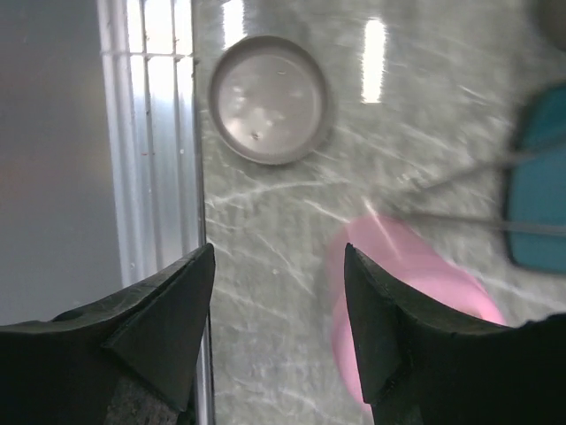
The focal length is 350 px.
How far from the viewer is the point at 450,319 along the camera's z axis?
0.240ft

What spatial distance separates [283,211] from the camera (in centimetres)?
35.9

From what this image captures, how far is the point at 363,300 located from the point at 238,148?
0.242m

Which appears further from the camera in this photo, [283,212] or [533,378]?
[283,212]

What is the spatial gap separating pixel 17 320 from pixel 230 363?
0.840 feet

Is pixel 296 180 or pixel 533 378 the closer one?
pixel 533 378

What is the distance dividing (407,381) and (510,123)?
342mm

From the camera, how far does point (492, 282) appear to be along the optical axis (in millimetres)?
362

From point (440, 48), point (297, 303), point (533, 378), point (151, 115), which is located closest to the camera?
point (533, 378)

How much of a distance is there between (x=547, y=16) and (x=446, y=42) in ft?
0.272

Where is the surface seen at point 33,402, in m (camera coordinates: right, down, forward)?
(-0.038, 0.028, 0.051)

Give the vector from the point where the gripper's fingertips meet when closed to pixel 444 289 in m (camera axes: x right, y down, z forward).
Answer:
(0.095, 0.027, 0.051)

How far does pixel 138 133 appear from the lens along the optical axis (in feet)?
1.147

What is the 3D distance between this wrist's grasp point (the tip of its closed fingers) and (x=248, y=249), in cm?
22.5

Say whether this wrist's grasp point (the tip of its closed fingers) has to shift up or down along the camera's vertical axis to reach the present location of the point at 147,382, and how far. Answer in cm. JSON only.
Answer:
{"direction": "down", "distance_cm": 2.2}

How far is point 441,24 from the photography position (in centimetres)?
31.4

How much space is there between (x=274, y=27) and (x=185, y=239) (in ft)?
0.753

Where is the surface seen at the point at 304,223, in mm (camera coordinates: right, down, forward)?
(16, 13, 361)

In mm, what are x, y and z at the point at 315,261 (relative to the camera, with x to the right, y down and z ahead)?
(27, 54, 369)

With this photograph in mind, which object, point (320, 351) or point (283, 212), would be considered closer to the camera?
point (283, 212)

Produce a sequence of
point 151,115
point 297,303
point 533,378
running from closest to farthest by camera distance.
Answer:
point 533,378 → point 151,115 → point 297,303

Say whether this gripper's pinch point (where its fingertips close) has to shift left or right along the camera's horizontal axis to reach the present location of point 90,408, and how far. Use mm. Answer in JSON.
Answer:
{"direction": "left", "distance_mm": 32}

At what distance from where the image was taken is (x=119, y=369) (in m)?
0.069

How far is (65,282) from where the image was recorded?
1.276ft

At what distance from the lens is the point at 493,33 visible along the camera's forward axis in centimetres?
31.3

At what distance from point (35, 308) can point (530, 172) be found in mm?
545

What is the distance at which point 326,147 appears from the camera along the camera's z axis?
0.343 m
